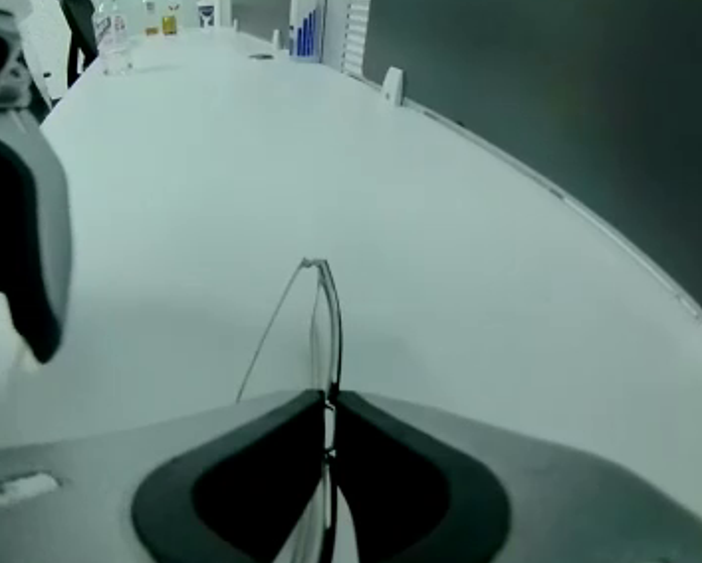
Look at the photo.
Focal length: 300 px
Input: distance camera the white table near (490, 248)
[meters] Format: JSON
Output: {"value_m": 0.229}
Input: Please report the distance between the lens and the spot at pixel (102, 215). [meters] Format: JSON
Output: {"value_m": 0.196}
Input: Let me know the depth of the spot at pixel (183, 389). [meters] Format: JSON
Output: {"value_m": 0.133}
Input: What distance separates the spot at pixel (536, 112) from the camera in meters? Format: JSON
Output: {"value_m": 0.281}
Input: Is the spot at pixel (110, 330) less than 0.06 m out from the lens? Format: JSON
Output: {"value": false}
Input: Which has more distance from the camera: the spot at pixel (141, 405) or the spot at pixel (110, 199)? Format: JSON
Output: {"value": "spot at pixel (110, 199)"}
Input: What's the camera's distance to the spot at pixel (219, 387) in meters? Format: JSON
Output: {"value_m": 0.137}
